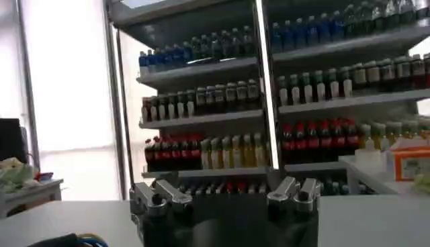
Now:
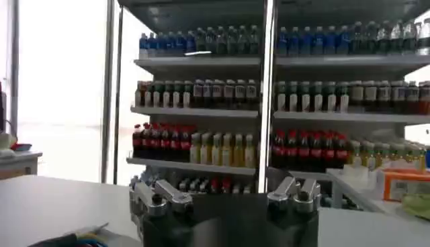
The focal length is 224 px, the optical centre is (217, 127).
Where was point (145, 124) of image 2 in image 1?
[155, 138]
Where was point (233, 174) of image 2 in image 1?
[246, 175]
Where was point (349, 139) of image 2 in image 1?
[359, 123]
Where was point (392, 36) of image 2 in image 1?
[387, 13]
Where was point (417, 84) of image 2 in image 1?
[422, 57]
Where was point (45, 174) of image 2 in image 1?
[70, 198]
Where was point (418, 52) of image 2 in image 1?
[417, 24]
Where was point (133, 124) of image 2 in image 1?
[143, 140]
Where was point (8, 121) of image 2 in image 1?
[30, 154]
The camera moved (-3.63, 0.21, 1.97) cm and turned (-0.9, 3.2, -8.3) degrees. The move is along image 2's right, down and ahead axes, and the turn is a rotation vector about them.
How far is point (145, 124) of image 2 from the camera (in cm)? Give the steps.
In image 1: (155, 138)
Lens distortion: small
With the camera's turn undone = (155, 138) rotated by (0.9, -3.2, 8.3) degrees = (141, 125)
Shift in x = 141 − 145 = -4 px, too small to triangulate
Estimated depth ≈ 166.5 cm
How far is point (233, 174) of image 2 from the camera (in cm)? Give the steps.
In image 1: (246, 175)
Lens distortion: small
With the camera's turn undone = (246, 175) rotated by (0.9, -3.2, 8.3) degrees = (226, 174)
Shift in x = 226 − 233 = -7 px, too small to triangulate
Estimated depth ≈ 156.3 cm
